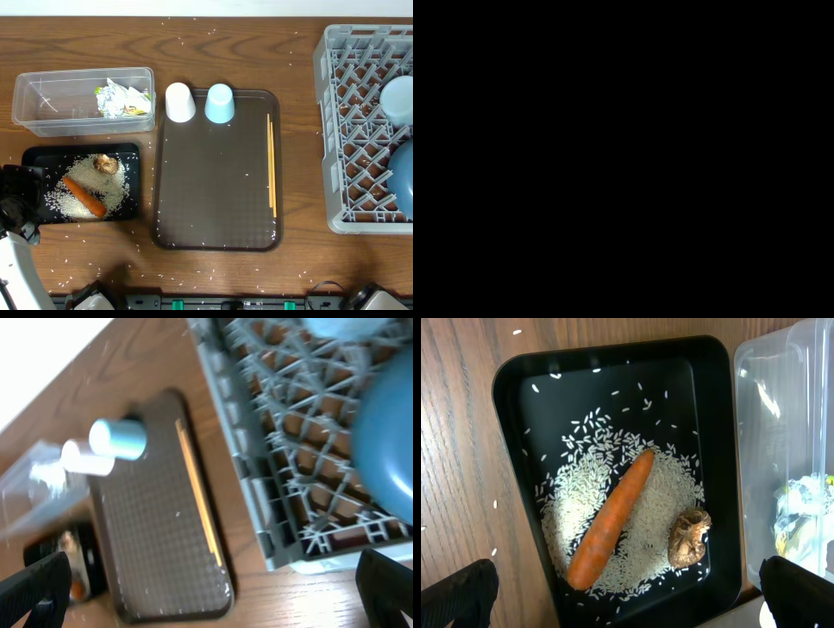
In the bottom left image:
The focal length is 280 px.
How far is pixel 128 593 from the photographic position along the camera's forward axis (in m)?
0.585

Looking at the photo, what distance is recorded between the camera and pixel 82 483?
635 mm

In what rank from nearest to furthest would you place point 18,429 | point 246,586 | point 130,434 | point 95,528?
point 246,586 → point 130,434 → point 95,528 → point 18,429

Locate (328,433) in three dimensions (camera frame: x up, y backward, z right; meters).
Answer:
(0.051, -0.360, 0.160)

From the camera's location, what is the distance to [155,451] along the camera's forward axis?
0.544 metres

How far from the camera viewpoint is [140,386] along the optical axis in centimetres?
57.3

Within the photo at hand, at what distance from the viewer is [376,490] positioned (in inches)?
10.51

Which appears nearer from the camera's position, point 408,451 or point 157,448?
point 408,451

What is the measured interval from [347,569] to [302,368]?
0.880ft

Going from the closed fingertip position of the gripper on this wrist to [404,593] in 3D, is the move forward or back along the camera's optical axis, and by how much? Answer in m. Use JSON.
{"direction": "back", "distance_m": 0.025}

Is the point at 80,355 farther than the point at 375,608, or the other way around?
the point at 80,355

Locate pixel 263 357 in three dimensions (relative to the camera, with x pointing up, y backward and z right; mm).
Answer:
(173, -412, 86)

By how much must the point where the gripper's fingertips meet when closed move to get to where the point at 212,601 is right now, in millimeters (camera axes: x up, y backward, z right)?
(-181, -375, 7)

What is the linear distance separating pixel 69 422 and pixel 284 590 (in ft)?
2.097

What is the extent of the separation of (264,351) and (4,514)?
0.777m

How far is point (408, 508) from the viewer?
24.9 cm

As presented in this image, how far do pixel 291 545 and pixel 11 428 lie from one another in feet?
3.117

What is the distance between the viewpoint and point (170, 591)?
521 mm

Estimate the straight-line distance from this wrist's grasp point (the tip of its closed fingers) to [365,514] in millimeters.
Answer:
305

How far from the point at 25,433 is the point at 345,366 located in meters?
0.887

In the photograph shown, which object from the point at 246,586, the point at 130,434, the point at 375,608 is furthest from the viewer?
the point at 130,434

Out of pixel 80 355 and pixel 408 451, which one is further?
pixel 80 355

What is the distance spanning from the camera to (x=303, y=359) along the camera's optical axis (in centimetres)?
36.7

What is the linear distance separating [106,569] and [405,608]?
643 millimetres

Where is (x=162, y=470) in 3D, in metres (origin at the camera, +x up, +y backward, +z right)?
(0.006, -0.534, -0.083)

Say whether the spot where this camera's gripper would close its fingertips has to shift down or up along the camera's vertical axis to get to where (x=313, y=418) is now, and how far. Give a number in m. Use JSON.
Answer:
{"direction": "up", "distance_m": 0.106}

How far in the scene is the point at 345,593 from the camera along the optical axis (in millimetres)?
353
